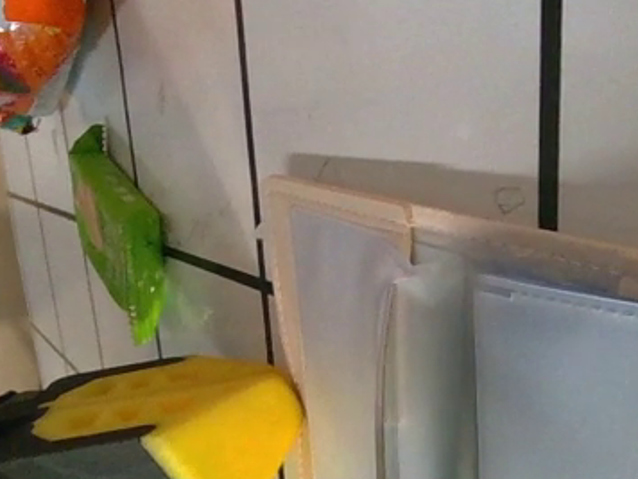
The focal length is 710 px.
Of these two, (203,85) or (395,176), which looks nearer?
(395,176)

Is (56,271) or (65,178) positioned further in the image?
(56,271)

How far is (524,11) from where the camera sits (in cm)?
10.7

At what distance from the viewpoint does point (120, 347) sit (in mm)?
340

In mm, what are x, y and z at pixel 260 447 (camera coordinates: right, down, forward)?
(-14, 51, 170)

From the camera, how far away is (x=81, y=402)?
18.6cm

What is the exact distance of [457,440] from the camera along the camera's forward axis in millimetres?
129

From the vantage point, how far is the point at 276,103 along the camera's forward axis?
0.573ft

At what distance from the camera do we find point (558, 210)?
0.346 ft

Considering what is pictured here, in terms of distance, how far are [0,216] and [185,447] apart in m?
0.525

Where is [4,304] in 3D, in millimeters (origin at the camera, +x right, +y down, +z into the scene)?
(-273, 57, 630)

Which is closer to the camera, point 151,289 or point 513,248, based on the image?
point 513,248

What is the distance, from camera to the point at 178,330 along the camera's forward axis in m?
0.265

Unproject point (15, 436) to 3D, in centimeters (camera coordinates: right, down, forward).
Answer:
(-7.4, 4.8, 17.3)

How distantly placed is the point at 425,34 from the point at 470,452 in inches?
2.97

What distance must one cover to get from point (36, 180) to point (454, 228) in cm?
37.1

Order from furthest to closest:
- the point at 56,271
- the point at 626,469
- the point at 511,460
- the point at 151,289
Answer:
1. the point at 56,271
2. the point at 151,289
3. the point at 511,460
4. the point at 626,469

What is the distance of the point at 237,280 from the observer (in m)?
0.211

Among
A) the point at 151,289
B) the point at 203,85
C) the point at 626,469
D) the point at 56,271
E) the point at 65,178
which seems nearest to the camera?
the point at 626,469

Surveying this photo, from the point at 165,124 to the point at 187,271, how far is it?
0.160 ft

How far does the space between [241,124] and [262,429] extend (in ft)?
0.261

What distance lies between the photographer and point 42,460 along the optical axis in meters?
0.158

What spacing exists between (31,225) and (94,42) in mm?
222
